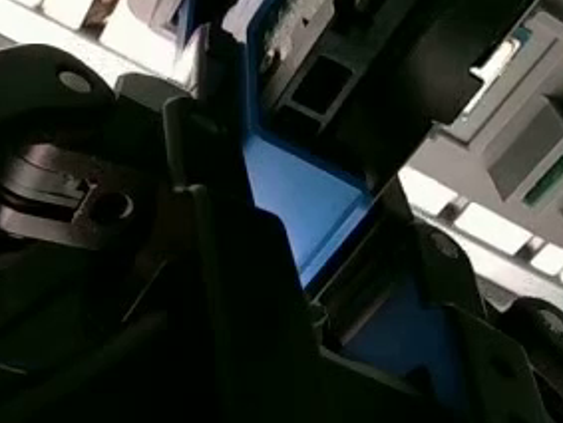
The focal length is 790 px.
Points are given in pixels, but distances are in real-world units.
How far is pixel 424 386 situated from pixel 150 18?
0.198 meters

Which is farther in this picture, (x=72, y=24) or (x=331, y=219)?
(x=72, y=24)

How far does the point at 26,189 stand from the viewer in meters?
0.102

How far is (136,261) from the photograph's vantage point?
108 millimetres

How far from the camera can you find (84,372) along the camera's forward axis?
7.6 cm

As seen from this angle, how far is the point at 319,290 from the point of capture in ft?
0.449

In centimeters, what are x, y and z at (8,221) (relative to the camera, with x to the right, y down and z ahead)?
(-3.6, 0.1, 10.2)

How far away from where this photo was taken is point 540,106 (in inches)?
11.35

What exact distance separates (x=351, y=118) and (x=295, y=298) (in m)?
0.048

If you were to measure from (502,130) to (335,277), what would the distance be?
17.6cm

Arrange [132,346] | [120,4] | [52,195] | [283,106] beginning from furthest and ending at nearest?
[120,4], [283,106], [52,195], [132,346]

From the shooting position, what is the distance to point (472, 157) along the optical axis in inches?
11.74

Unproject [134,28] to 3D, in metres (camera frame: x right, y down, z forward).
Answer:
(-0.053, -0.066, 0.277)

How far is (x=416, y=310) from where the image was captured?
11.5 centimetres

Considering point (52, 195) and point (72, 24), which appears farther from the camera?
point (72, 24)

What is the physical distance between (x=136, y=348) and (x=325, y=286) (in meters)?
0.060

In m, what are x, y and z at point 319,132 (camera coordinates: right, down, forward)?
(0.006, -0.013, 0.130)

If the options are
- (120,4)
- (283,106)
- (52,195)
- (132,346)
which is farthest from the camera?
(120,4)

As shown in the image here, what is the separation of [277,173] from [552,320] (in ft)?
0.160

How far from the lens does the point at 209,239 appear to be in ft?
0.292

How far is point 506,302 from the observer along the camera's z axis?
35.5cm

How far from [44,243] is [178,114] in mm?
27

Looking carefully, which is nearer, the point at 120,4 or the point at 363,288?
the point at 363,288
